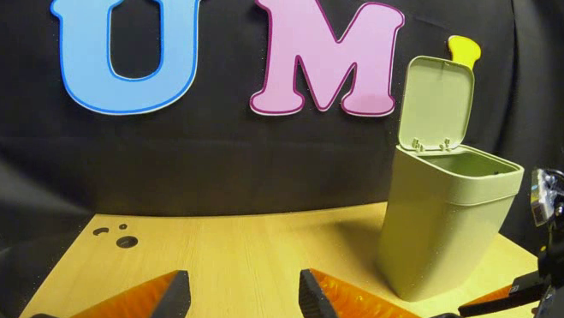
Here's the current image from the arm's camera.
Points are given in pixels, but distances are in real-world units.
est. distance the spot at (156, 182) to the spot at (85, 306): 34.1 cm
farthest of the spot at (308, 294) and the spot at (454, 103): The spot at (454, 103)
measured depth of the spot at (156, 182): 55.4 cm
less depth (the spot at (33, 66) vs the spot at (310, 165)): The spot at (33, 66)
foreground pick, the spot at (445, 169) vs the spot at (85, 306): The spot at (85, 306)
